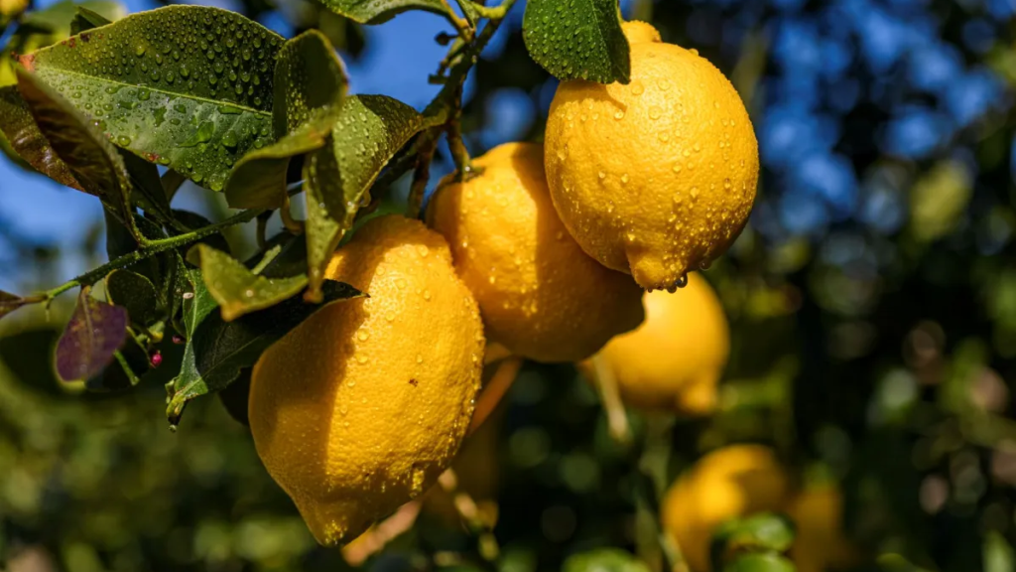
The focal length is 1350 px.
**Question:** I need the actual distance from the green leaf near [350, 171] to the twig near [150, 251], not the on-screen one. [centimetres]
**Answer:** About 7.6 centimeters

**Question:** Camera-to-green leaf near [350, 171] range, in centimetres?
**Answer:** About 35.6 centimeters

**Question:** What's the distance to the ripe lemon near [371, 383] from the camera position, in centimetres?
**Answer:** About 38.6 centimeters

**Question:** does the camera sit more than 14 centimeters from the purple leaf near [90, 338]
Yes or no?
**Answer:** Yes

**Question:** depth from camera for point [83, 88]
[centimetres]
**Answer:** About 38.3 centimeters

